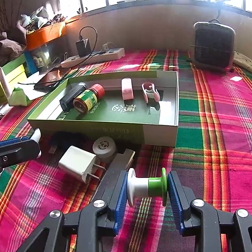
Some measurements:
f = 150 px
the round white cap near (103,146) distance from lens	16 cm
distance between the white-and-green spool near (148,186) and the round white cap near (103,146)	8 cm
